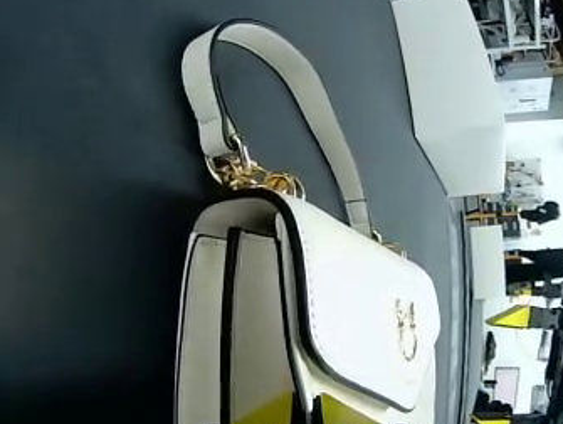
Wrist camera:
How far away does point x=358, y=12 sit from the point where this was shot, in cm? -> 40.3
Which is farther away in this picture, point x=279, y=249 or point x=362, y=54? -> point x=362, y=54
Let me know the depth of point x=340, y=261. Use cm. -> 12.8
how far away is point x=214, y=300 from the camera in this shot
Use cm. -> 13.0
Could you figure out which of point x=471, y=179 and point x=303, y=355 is farther away? -> point x=471, y=179
Not the pixel distance, the real one: how far is point x=279, y=249 from point x=214, y=300, in cm? -> 3.6
